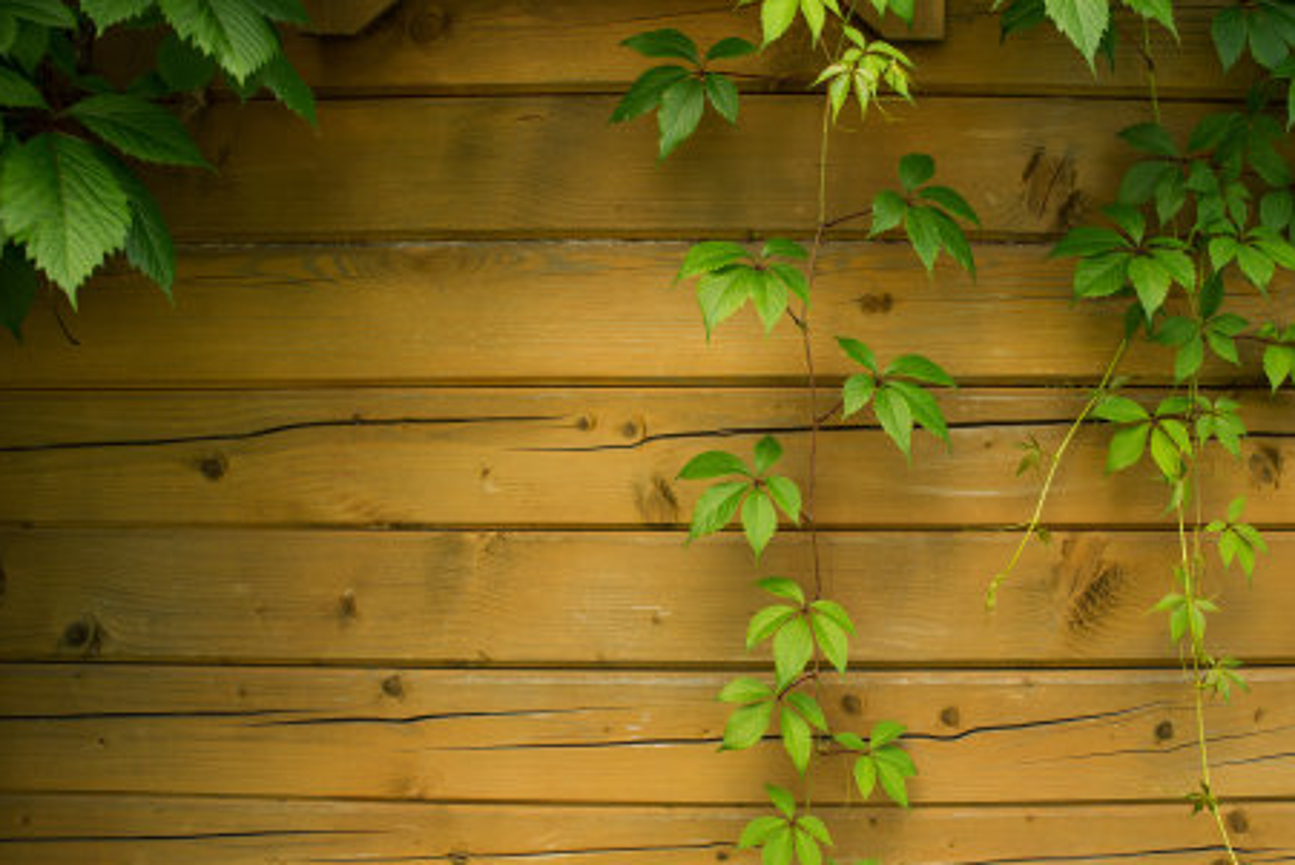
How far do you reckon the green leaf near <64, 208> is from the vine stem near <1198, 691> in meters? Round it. ~1.2 m
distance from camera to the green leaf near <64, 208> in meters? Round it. ~1.2 m
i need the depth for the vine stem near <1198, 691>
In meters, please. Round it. ~1.5 m
